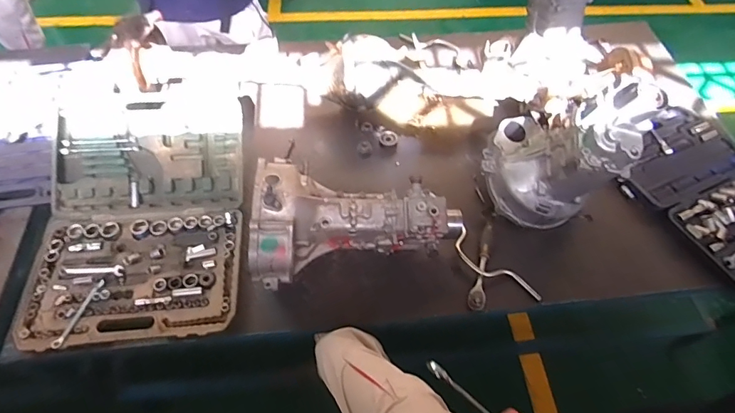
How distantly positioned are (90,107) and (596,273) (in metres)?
1.385

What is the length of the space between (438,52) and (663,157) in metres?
0.754

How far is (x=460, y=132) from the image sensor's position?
1329 mm

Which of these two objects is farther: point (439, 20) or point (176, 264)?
point (439, 20)

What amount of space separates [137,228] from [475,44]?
124.4 cm

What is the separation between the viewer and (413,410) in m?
0.705

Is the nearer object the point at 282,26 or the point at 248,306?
the point at 248,306

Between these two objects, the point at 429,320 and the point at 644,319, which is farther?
the point at 644,319

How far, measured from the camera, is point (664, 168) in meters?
1.156

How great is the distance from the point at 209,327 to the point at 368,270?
392 mm

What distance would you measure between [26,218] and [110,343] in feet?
1.460

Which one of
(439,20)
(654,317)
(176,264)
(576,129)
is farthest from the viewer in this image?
(439,20)

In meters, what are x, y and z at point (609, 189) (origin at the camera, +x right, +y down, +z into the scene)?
(0.645, -0.047, 1.147)

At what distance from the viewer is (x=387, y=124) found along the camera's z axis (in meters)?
1.323

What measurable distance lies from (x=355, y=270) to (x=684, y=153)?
0.952 meters

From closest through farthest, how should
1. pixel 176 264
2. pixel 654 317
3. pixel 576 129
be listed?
pixel 576 129, pixel 176 264, pixel 654 317

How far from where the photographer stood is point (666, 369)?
1.496 meters

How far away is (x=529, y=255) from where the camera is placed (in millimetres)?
1193

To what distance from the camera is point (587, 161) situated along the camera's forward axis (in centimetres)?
85.7

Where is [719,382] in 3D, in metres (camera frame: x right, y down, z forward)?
(1.176, 0.586, 1.437)

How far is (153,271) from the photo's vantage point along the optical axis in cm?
99.8

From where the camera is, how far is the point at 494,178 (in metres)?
1.101

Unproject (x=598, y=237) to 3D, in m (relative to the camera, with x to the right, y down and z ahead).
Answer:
(0.610, 0.082, 1.135)
